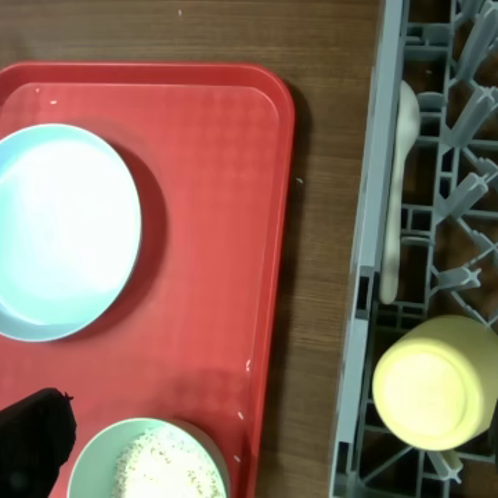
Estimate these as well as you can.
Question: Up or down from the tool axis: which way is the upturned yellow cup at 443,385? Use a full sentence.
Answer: In the tool frame, the vertical direction toward the upturned yellow cup at 443,385 is down.

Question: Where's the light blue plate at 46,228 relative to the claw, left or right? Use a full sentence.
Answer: For alignment with the light blue plate at 46,228, the direction of travel is left.

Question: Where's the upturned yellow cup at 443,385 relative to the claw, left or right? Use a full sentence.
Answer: For alignment with the upturned yellow cup at 443,385, the direction of travel is right.

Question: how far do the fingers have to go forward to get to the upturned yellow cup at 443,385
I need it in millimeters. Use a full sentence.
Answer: Moving straight along its axis, the tool tip reaches the level of the upturned yellow cup at 443,385 after 106 millimeters.

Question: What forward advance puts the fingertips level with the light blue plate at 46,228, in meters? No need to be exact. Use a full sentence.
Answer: Measured along the approach axis, the fingertips are short of the light blue plate at 46,228 by 0.29 meters.

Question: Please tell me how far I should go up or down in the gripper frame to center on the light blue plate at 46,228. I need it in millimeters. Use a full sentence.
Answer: The gripper's vertical error to the light blue plate at 46,228, expressed in its own frame, is 76 millimeters down.

